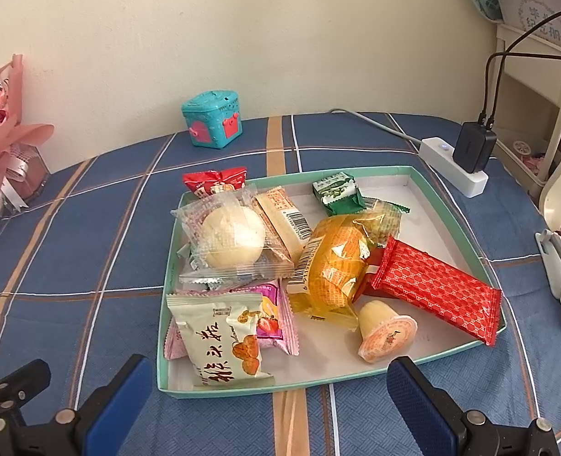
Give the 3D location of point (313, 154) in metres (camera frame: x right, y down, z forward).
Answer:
(0.048, -0.109, 0.405)

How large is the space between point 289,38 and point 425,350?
1.694ft

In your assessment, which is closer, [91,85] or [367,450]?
[367,450]

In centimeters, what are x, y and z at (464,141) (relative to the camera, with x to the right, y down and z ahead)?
(24.9, -12.9, 31.4)

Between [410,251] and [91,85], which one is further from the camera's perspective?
[91,85]

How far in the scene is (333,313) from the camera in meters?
0.195

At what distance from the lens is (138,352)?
0.214 m

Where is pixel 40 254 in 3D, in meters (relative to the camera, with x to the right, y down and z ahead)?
(-0.382, 0.024, 0.329)

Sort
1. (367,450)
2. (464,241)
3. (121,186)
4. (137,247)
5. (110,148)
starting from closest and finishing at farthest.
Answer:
1. (367,450)
2. (464,241)
3. (137,247)
4. (121,186)
5. (110,148)

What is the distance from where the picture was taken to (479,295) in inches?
7.41

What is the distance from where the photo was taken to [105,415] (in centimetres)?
5.6

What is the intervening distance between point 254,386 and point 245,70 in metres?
0.507

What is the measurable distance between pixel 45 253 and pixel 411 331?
1.618 feet

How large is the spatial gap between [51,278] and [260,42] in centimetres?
51.1

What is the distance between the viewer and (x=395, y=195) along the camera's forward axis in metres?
0.336

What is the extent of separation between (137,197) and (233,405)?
326 mm

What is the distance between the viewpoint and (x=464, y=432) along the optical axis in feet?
0.164

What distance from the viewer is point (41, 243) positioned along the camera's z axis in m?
0.347

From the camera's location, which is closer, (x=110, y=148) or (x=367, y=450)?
(x=367, y=450)

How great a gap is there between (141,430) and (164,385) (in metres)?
0.052

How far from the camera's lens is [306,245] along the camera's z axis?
23.8 cm

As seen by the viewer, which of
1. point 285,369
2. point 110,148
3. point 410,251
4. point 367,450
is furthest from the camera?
point 110,148

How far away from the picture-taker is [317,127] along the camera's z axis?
18.75 inches
